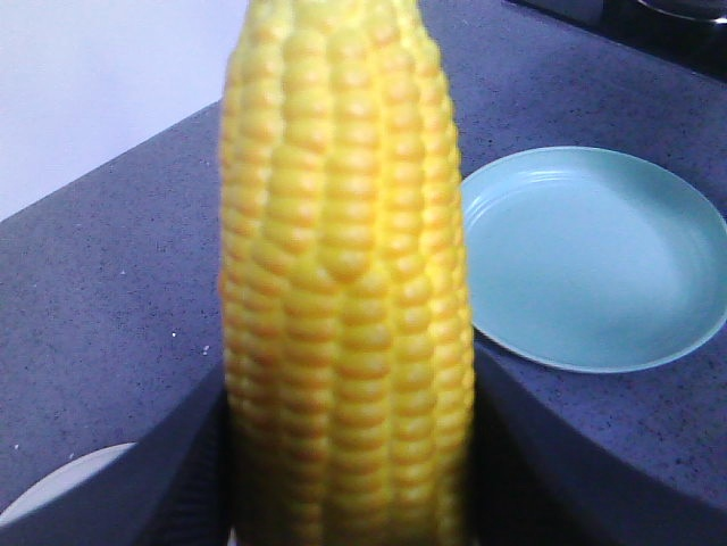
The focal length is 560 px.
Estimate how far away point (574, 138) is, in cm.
49.4
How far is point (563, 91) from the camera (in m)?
0.537
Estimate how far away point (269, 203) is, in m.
0.088
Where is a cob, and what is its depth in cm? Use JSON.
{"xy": [349, 374], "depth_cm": 8.7}
